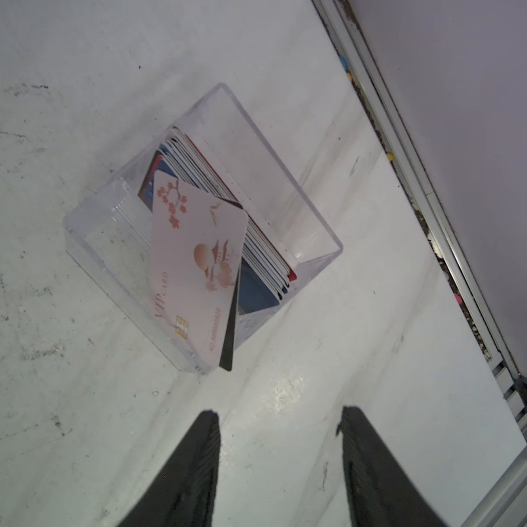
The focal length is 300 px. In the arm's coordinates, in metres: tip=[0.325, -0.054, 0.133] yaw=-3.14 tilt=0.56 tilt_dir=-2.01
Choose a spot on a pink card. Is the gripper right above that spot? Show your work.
Pink card: at (200, 225)
Spot straight below the gripper: (235, 339)
Gap right in the image ~ -0.026 m
Gap up in the image ~ 0.065 m
Image right, in the arm's axes = (cos(yaw), sin(yaw)) = (cos(-3.14), sin(-3.14)) = (-1.000, -0.002)
Image up, in the arm's axes = (-sin(yaw), cos(yaw)) = (0.002, -1.000)
Move = gap right * image right + gap up * image up = -0.026 * (-1.000, -0.002) + 0.065 * (0.002, -1.000) = (0.026, -0.065) m
Goal = tip + move = (0.325, -0.054) + (0.026, -0.065) = (0.351, -0.119) m
Distance to move = sqrt(0.026**2 + (-0.065)**2) = 0.070 m
Lined up (within 0.02 m)? 0.070 >= 0.02, so no
